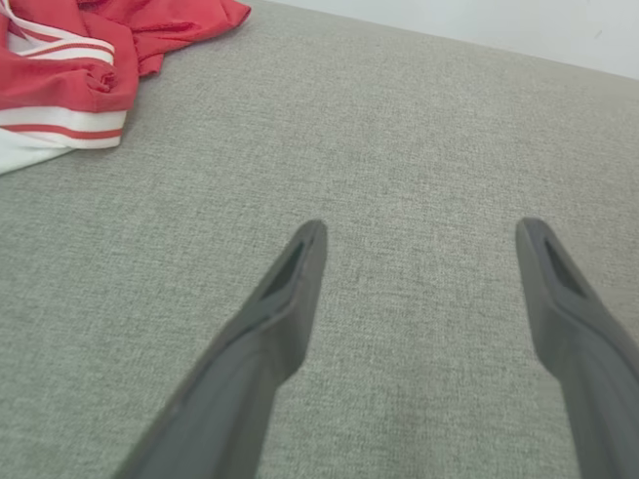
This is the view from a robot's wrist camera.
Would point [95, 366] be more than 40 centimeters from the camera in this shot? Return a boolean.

False

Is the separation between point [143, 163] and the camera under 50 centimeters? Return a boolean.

True

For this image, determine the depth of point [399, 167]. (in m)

0.252 meters.

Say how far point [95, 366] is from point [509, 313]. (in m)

0.159 meters.

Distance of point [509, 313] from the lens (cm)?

19.4 centimeters.

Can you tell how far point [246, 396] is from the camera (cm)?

7.6 centimeters.

